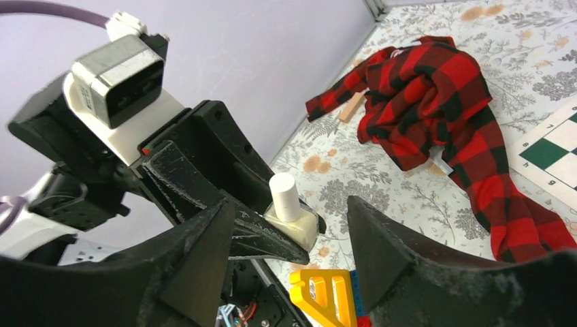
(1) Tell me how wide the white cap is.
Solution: 16mm
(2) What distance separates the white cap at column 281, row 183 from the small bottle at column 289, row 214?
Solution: 25mm
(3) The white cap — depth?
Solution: 174mm
